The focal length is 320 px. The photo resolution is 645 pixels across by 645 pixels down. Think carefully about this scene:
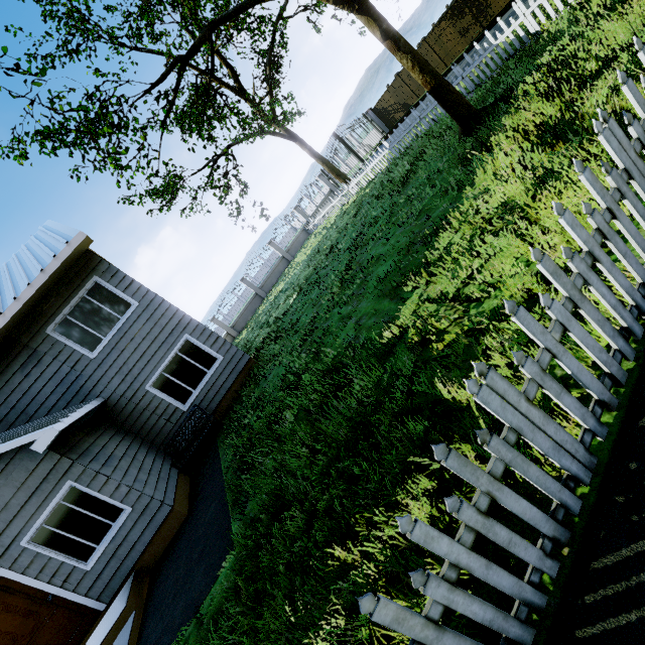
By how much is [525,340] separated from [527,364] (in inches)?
50.5

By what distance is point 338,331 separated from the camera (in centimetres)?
666

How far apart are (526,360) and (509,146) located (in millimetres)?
4662

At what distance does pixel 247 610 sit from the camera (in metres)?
3.68

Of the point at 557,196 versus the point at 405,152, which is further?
the point at 405,152

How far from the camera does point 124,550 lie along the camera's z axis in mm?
6875

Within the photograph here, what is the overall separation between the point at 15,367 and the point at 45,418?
188cm

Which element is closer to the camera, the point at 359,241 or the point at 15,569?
the point at 15,569

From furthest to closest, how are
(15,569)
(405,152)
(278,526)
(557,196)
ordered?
(405,152)
(15,569)
(278,526)
(557,196)

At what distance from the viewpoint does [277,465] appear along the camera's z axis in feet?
16.6

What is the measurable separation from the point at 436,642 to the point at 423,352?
2.78 m

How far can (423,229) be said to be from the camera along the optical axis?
6.22 metres

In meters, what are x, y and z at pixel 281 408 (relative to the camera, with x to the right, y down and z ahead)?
(-0.80, 1.68, 6.30)

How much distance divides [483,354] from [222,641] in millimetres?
3927

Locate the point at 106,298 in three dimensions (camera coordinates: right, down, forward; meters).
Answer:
(-6.39, -0.70, 9.54)

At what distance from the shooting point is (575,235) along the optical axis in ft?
6.59

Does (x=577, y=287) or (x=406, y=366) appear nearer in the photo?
(x=577, y=287)

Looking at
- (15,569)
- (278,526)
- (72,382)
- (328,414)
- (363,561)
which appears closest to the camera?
(363,561)

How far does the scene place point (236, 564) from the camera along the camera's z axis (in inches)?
168

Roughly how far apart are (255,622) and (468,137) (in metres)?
8.93

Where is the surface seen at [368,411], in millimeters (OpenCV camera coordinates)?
(567, 1102, 3984)

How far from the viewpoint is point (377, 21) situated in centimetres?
662

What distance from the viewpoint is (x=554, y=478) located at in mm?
2051
